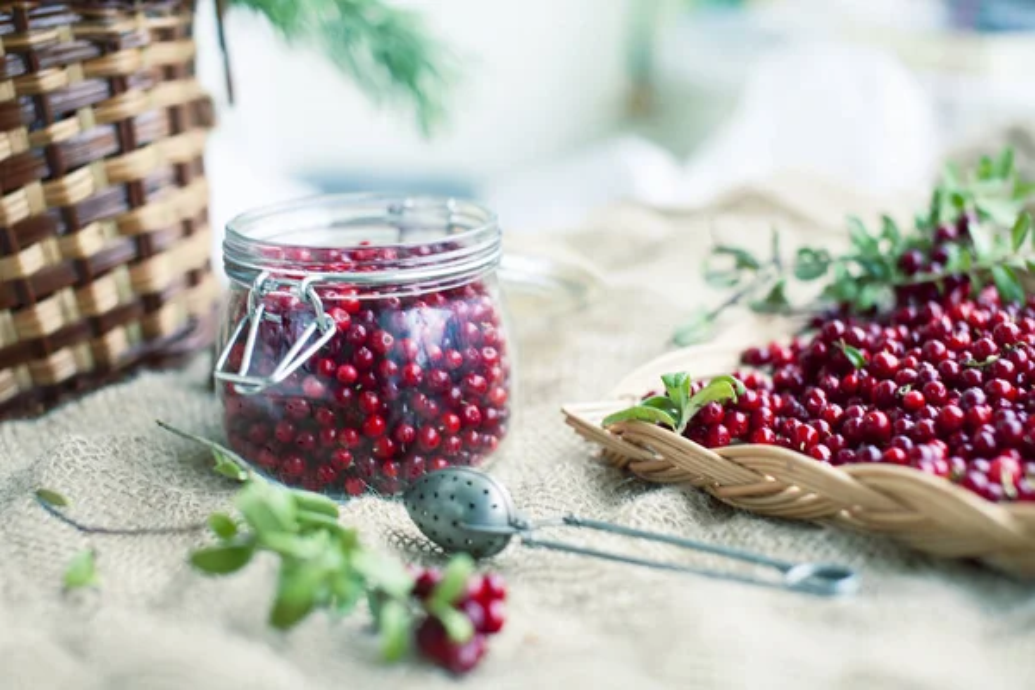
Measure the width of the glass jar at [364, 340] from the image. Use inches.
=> 4.0 in
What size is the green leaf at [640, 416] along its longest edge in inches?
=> 1.0 in
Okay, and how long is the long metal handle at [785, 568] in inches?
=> 4.1 in
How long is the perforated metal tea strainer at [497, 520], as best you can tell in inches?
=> 5.8 in
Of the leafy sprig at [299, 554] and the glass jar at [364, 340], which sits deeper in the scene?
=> The glass jar
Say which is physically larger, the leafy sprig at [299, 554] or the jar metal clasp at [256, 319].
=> The leafy sprig
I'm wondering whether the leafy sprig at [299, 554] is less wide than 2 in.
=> Yes
